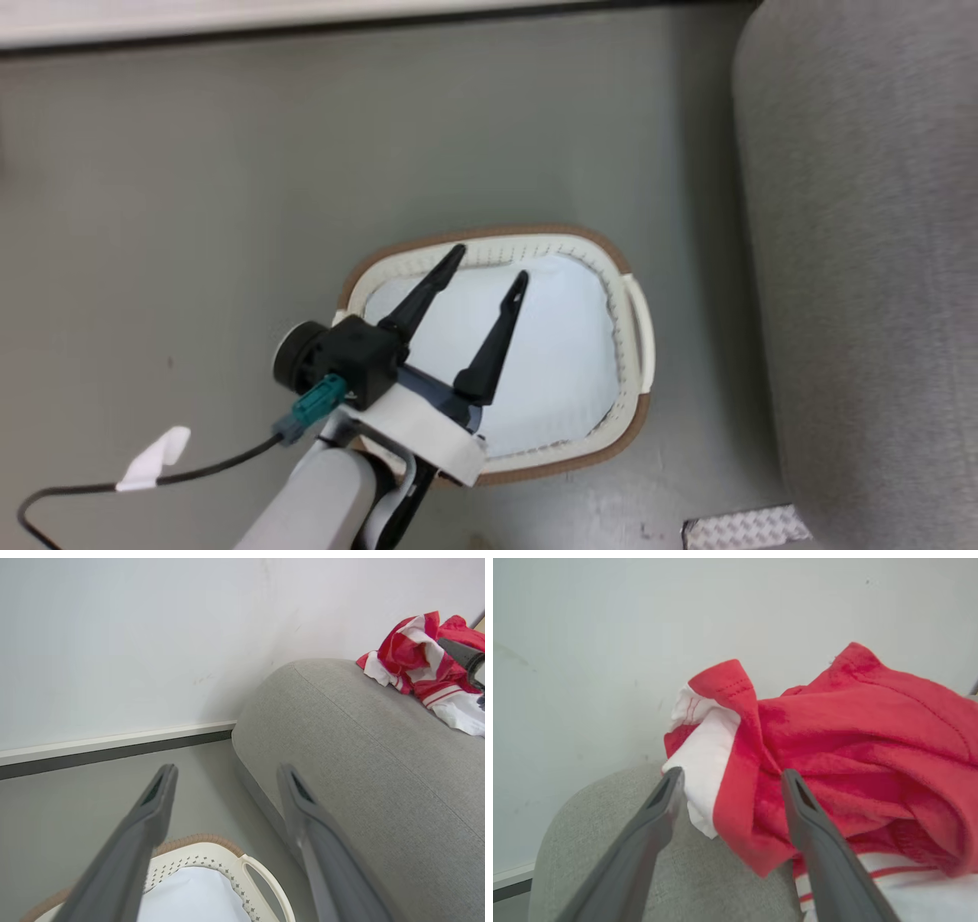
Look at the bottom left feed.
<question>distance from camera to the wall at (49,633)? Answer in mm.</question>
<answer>Approximately 324 millimeters.</answer>
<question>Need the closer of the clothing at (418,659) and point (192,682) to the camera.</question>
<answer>The clothing at (418,659).</answer>
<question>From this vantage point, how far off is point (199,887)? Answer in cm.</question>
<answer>Approximately 36.0 centimeters.</answer>
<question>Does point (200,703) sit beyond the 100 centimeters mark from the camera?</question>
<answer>No.</answer>
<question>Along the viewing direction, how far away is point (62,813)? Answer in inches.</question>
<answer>Approximately 16.5 inches.</answer>
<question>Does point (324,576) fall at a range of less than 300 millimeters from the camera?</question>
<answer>No.</answer>
